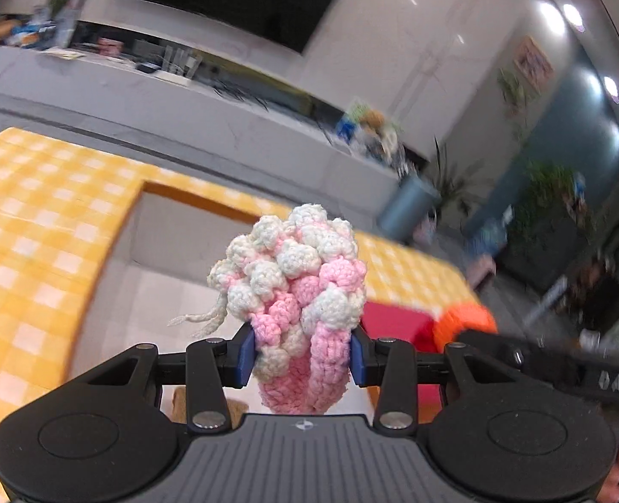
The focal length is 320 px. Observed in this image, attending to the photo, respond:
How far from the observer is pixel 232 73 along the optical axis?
5.193ft

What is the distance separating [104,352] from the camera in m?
0.23

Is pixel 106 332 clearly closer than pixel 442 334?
No

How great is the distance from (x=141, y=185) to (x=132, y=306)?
12.3 centimetres

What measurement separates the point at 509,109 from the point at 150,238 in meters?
2.61

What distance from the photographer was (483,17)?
146.7 cm

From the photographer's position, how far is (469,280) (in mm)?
1997

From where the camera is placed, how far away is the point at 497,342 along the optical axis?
13.5 centimetres

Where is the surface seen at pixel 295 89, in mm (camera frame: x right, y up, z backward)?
(-81, 952, -1712)

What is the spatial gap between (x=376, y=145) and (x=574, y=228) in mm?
2475

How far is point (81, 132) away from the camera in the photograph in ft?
3.84

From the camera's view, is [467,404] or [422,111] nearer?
[467,404]

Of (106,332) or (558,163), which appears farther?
(558,163)

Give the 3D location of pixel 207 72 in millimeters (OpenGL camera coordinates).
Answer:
(-573, 1014, -1541)

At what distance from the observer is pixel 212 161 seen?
5.106 feet

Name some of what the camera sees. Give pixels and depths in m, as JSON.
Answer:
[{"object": "box", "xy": [165, 264], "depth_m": 0.337}, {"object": "knitted pink-and-white bobbly pouch", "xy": [297, 290], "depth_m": 0.127}]

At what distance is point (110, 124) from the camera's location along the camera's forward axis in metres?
1.34

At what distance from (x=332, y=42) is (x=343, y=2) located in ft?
0.85
